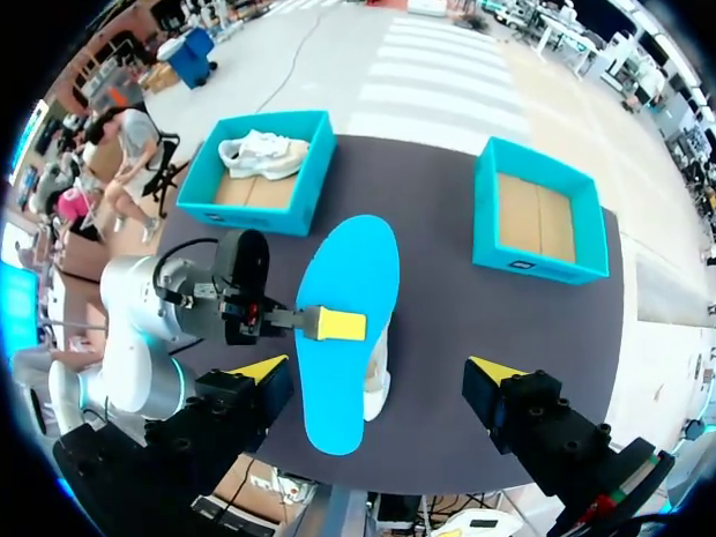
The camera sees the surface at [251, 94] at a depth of 183.7 cm.
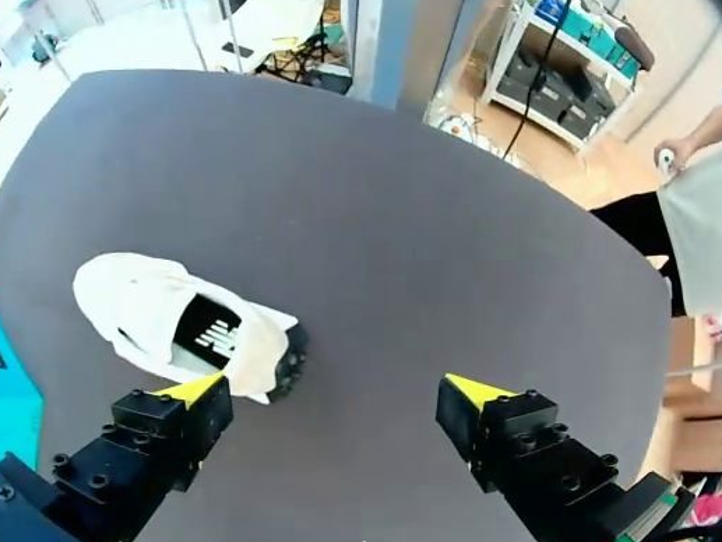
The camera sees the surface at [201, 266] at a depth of 30.6 cm.
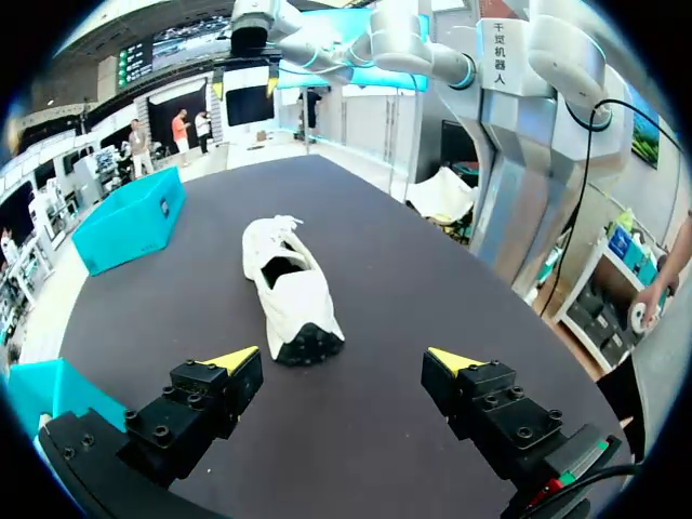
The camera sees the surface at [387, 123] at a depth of 335.9 cm.
